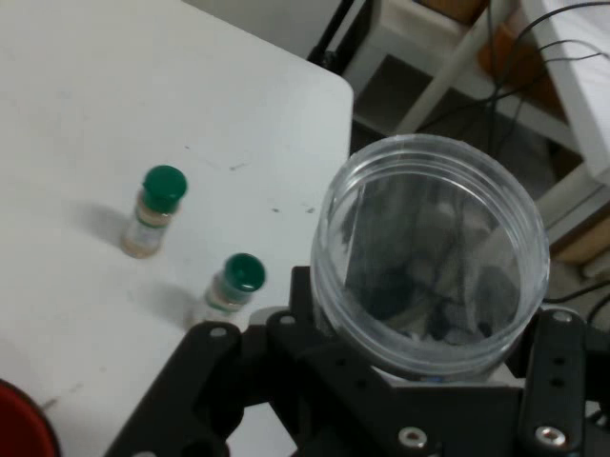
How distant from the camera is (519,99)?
1.244m

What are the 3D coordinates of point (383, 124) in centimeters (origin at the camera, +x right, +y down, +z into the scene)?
(18.8, -25.1, 139.2)

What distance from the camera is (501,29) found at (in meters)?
1.130

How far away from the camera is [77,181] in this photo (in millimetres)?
564

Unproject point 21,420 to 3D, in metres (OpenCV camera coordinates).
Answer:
(-0.187, 0.127, 0.384)

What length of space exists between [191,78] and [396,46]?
619mm

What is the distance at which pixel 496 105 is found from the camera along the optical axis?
1.267m

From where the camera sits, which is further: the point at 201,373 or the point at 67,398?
the point at 67,398

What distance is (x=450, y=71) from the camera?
46.17 inches

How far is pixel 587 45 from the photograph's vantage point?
0.830 metres

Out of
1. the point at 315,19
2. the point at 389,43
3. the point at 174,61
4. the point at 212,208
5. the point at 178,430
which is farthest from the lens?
the point at 389,43

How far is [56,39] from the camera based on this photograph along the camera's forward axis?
0.655 m

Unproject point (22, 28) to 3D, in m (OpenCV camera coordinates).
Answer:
(-0.313, -0.222, 0.643)

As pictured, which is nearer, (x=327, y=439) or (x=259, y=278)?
(x=327, y=439)

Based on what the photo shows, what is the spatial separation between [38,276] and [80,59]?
0.922ft

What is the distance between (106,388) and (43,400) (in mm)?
46

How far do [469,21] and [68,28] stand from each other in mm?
918

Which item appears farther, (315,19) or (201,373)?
(315,19)

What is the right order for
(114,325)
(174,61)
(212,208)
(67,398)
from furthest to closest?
(174,61), (212,208), (114,325), (67,398)

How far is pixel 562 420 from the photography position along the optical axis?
0.103 m

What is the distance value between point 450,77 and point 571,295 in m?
0.788

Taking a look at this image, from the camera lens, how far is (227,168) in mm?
657

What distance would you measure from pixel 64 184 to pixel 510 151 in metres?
1.240
